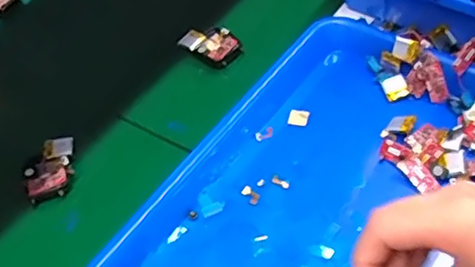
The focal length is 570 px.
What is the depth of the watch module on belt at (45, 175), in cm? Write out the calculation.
Opposite edges: (48, 139), (48, 200)
Physical span ~ 4.9 cm
Span in pixels = 200 - 139 = 61 px
Depth = focal length * physical span / span in pixels = 570 * 4.9 / 61 = 45.8 cm
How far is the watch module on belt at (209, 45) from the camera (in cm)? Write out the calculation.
Opposite edges: (188, 31), (235, 58)
Physical span ~ 5.1 cm
Span in pixels = sqrt((235 - 188)**2 + (58 - 31)**2) = 54 px
Depth = focal length * physical span / span in pixels = 570 * 5.1 / 54 = 53.8 cm
